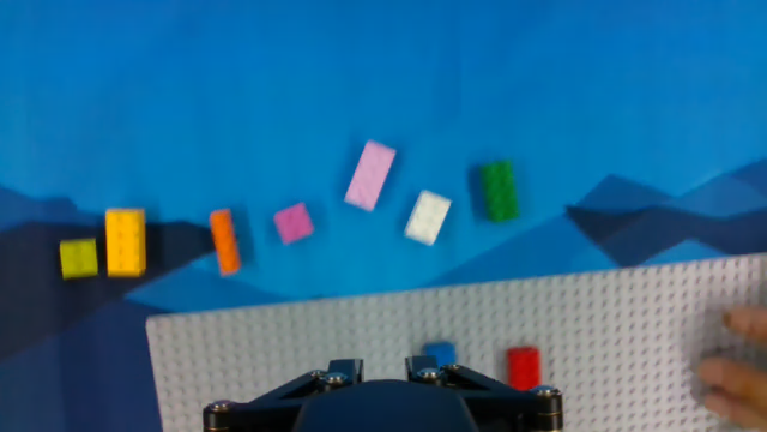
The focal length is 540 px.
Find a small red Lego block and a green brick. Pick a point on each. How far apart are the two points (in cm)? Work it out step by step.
Small red Lego block: at (523, 355), depth: about 32.0 cm
Green brick: at (501, 208), depth: about 30.5 cm
Gap across the image: about 8.8 cm
Depth gap = 32.0 - 30.5 = 1.5 cm
Distance = sqrt(gap across the image^2 + depth gap^2) = sqrt(8.8^2 + 1.5^2) = 8.9 cm
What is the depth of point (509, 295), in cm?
32.0
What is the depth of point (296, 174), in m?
0.30
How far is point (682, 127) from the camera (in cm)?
30.7
